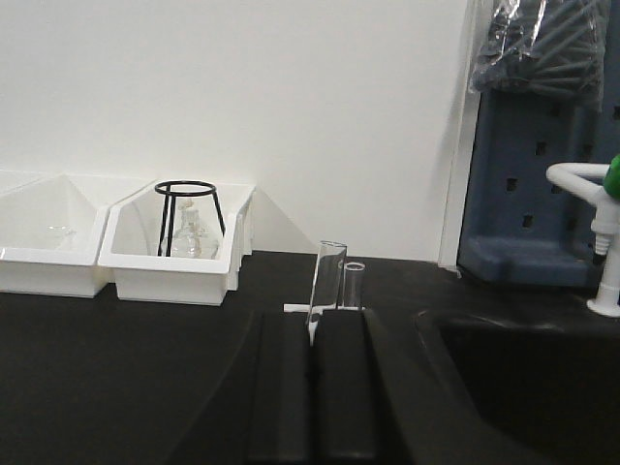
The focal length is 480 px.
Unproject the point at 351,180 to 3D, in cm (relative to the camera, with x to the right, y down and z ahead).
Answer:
(6.9, -5.8, 77.2)

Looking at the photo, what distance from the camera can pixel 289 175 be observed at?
30.41 inches

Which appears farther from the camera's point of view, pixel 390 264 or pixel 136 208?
pixel 390 264

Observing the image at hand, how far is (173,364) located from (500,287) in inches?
18.49

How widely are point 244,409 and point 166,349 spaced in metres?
0.453

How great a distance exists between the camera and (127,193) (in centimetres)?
76.9

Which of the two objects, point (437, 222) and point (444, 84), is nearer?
point (444, 84)

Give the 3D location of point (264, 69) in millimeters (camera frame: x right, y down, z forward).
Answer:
(-66, -224, 730)

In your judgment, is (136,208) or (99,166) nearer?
(136,208)

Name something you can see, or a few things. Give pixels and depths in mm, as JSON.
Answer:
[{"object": "blue pegboard", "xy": [542, 194], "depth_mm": 742}, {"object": "green knob", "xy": [614, 178], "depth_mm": 435}, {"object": "dark sink", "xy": [528, 379], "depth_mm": 607}]

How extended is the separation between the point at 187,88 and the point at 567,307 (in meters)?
0.626

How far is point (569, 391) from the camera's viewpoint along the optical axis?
610 millimetres

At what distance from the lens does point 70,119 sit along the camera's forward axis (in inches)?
29.69

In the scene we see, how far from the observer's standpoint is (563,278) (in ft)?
2.244

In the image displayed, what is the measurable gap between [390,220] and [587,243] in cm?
30.3

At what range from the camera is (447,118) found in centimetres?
74.6

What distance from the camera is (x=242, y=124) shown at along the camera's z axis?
0.752 m

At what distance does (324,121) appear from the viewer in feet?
2.457
